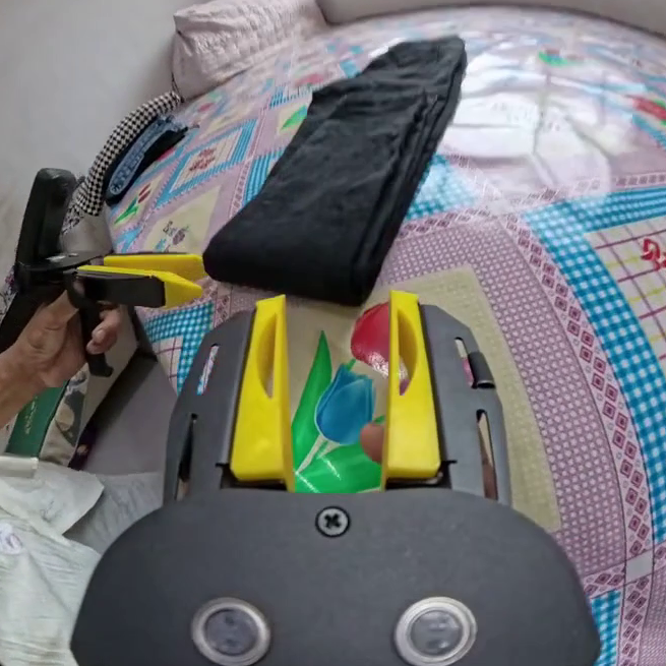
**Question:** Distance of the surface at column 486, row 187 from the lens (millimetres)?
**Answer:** approx. 185 millimetres

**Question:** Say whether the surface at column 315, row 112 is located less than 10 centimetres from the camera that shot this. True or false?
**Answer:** false

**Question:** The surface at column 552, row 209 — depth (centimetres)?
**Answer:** approx. 15.6 centimetres

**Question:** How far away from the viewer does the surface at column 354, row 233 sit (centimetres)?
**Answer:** approx. 18.2 centimetres

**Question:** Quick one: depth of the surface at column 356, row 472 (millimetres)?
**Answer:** approx. 147 millimetres

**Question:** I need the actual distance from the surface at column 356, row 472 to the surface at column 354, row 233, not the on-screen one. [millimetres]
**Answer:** approx. 146 millimetres

